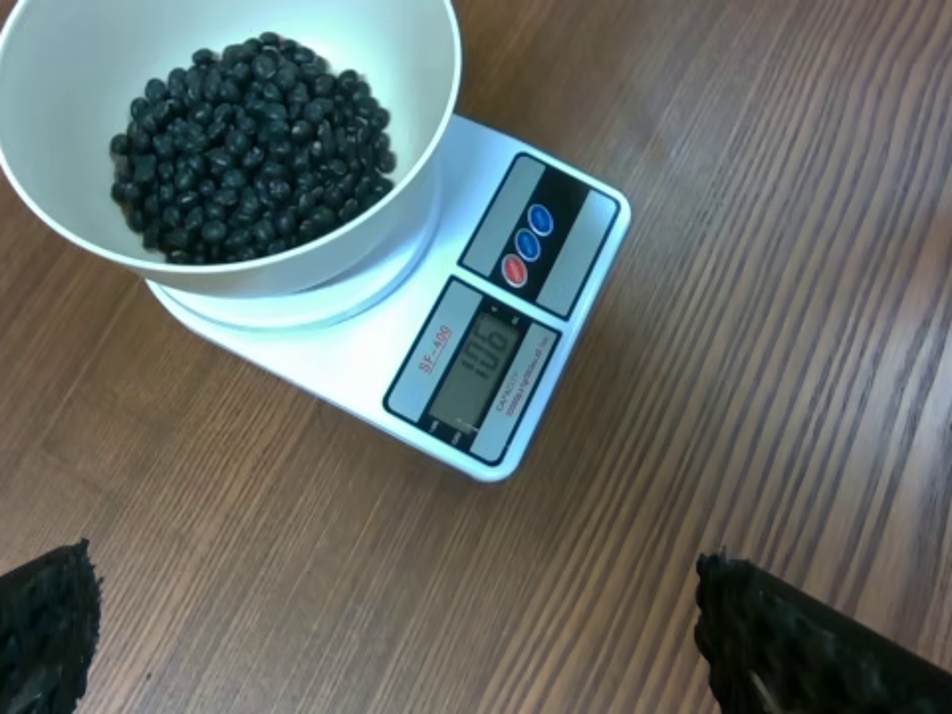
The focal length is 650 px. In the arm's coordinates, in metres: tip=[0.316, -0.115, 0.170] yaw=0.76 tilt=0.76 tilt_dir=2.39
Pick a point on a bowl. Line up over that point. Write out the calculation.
Bowl: at (82, 48)
Where the gripper would land: (433, 569)
Error right in the image ≈ -0.139 m
Error up in the image ≈ 0.200 m
Image right, in the arm's axes = (cos(yaw), sin(yaw)) = (cos(0.76), sin(0.76)) = (0.725, 0.689)
Image up, in the arm's axes = (-sin(yaw), cos(yaw)) = (-0.689, 0.725)
Move = error right × image right + error up × image up = -0.139 × (0.725, 0.689) + 0.200 × (-0.689, 0.725) = (-0.239, 0.049) m
Target = tip + move = (0.316, -0.115) + (-0.239, 0.049) = (0.077, -0.066) m
Length of the move = √((-0.239)² + 0.049²) = 0.244 m
Lined up before the move (within 0.02 m)? 0.244 ≥ 0.02, so no
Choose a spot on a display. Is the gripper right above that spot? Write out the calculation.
Display: at (492, 340)
Where the gripper would land: (433, 569)
Error right in the image ≈ 0.027 m
Error up in the image ≈ 0.097 m
Image right, in the arm's axes = (cos(yaw), sin(yaw)) = (cos(0.76), sin(0.76)) = (0.725, 0.689)
Image up, in the arm's axes = (-sin(yaw), cos(yaw)) = (-0.689, 0.725)
Move = error right × image right + error up × image up = 0.027 × (0.725, 0.689) + 0.097 × (-0.689, 0.725) = (-0.047, 0.089) m
Target = tip + move = (0.316, -0.115) + (-0.047, 0.089) = (0.269, -0.026) m
Length of the move = √((-0.047)² + 0.089²) = 0.101 m
Lined up (within 0.02 m)? 0.101 ≥ 0.02, so no
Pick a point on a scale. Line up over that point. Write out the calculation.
Scale: at (425, 340)
Where the gripper would land: (433, 569)
Error right in the image ≈ -0.002 m
Error up in the image ≈ 0.095 m
Image right, in the arm's axes = (cos(yaw), sin(yaw)) = (cos(0.76), sin(0.76)) = (0.725, 0.689)
Image up, in the arm's axes = (-sin(yaw), cos(yaw)) = (-0.689, 0.725)
Move = error right × image right + error up × image up = -0.002 × (0.725, 0.689) + 0.095 × (-0.689, 0.725) = (-0.067, 0.067) m
Target = tip + move = (0.316, -0.115) + (-0.067, 0.067) = (0.249, -0.048) m
Length of the move = √((-0.067)² + 0.067²) = 0.095 m
Lined up before the move (within 0.02 m)? 0.095 ≥ 0.02, so no
